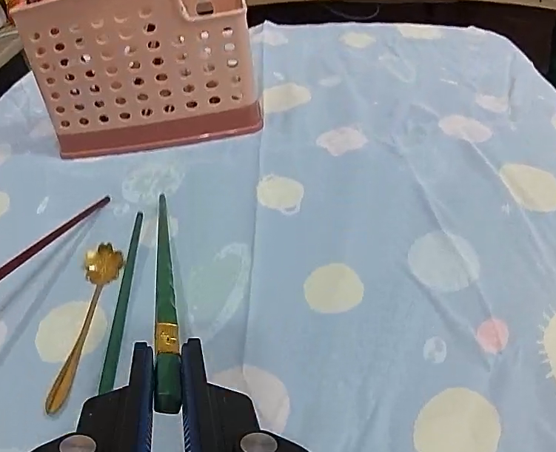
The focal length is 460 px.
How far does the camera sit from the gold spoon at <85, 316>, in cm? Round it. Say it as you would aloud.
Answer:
twenty-five centimetres
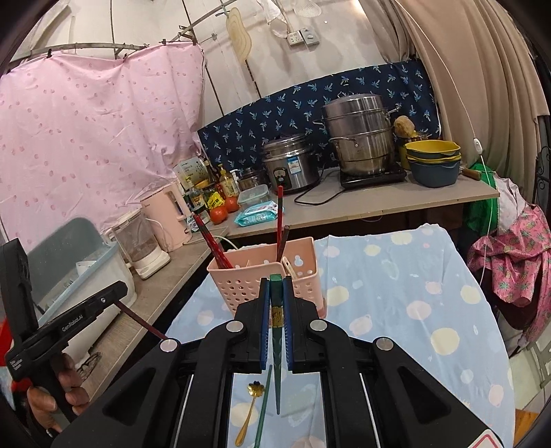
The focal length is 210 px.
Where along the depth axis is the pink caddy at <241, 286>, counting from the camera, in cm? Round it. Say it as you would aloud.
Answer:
thirty-six centimetres
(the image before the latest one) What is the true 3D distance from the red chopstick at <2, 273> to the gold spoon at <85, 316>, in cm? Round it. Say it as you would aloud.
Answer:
eight centimetres
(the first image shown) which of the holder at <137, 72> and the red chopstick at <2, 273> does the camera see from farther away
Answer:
the holder
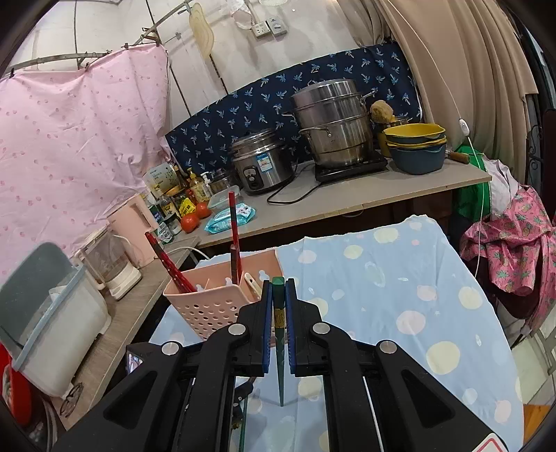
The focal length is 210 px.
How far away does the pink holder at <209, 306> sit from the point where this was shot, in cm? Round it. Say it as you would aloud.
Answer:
twenty-nine centimetres
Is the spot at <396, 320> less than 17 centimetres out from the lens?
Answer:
nope
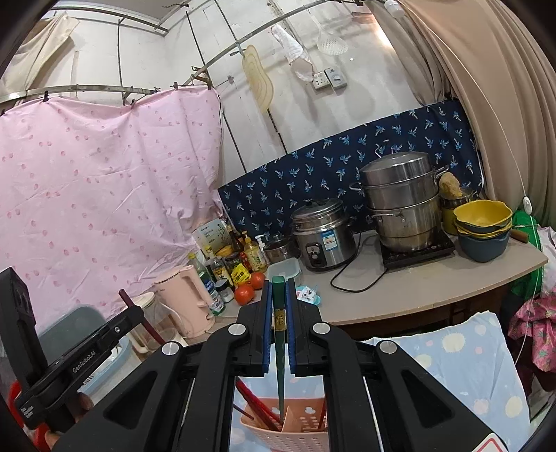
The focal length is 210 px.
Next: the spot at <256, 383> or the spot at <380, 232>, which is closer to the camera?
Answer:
the spot at <256, 383>
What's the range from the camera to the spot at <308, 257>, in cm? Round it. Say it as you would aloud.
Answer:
eighty-eight centimetres
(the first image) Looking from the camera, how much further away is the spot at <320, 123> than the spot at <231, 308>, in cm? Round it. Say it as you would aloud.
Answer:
thirteen centimetres
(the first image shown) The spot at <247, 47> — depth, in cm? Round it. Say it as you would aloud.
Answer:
thirty-five centimetres
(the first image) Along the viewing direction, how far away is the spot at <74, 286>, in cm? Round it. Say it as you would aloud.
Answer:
twenty-seven centimetres
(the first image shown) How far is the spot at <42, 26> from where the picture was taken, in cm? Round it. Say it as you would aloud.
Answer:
thirty centimetres
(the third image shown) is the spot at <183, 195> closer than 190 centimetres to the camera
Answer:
yep
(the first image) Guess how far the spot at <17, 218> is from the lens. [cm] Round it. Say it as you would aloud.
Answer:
thirty-three centimetres
